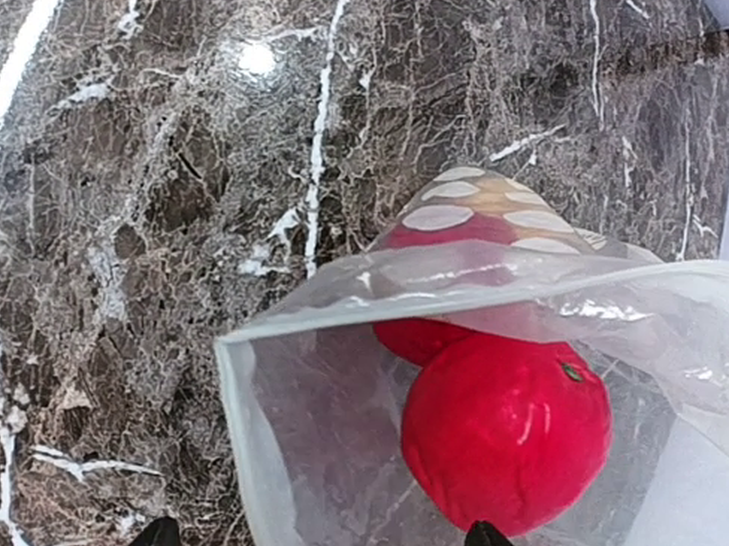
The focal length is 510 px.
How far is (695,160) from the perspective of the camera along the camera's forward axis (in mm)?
470

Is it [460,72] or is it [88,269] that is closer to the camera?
[88,269]

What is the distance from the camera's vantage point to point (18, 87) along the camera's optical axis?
0.197 meters

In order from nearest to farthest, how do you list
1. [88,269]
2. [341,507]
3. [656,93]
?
[88,269]
[341,507]
[656,93]

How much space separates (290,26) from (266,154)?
7.6 centimetres

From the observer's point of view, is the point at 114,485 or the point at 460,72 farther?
the point at 460,72

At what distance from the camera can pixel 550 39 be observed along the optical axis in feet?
1.157

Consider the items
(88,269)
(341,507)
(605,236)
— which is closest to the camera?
(88,269)

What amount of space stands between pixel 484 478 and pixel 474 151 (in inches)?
8.88

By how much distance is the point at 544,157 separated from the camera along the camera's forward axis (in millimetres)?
355

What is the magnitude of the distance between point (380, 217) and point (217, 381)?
13.0 cm

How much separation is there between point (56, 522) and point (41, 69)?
241mm

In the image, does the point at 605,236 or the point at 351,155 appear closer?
the point at 351,155

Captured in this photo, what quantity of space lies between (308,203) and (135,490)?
18.5 cm

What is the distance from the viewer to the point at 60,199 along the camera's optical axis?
21.4 cm

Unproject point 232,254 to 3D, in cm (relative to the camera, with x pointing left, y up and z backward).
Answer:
(6.8, 1.0, -25.7)

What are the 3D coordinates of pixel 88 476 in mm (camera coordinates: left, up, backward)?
(145, -109, -229)

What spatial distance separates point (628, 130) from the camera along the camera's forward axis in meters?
0.405

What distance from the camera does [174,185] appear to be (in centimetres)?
24.0

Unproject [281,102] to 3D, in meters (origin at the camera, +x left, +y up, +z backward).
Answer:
(0.043, 0.092, -0.262)

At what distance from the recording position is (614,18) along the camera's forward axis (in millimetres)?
391

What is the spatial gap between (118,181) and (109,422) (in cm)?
12.4

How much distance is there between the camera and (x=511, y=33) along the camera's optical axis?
333 mm
